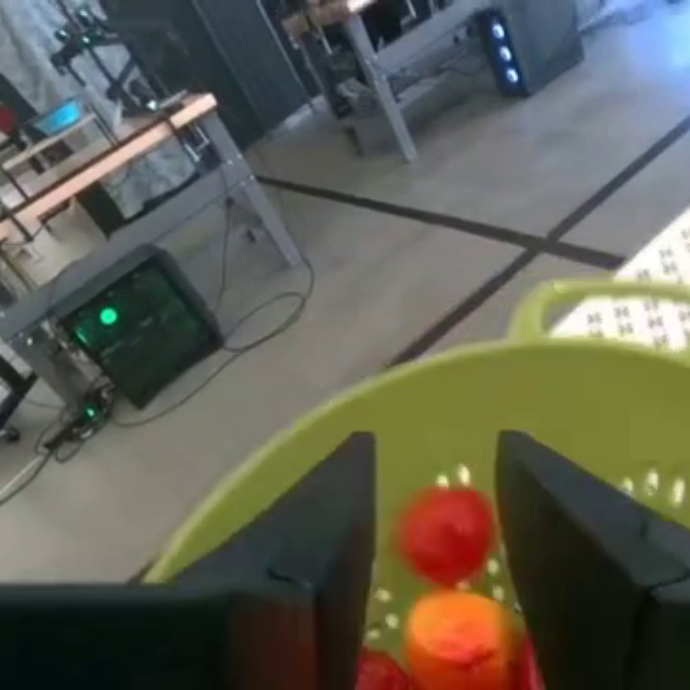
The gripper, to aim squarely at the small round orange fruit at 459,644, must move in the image down.
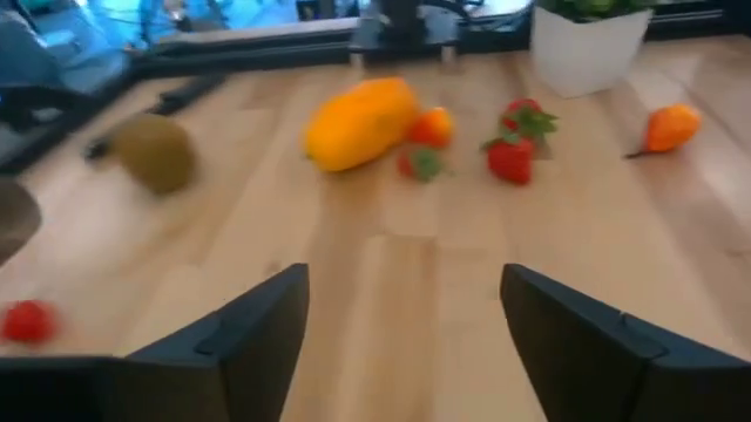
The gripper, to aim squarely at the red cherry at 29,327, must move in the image down.
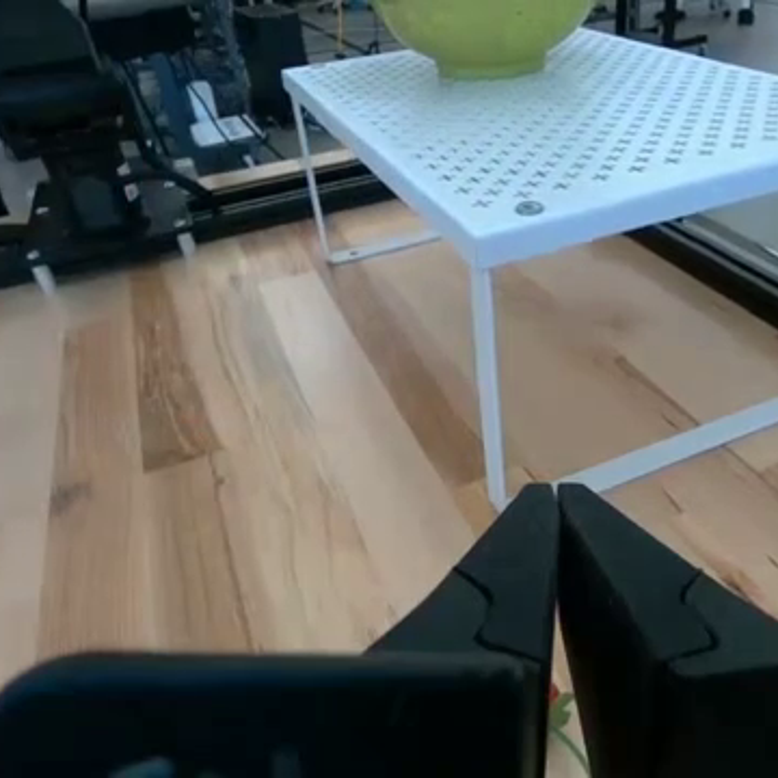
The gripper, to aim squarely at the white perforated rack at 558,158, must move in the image up.
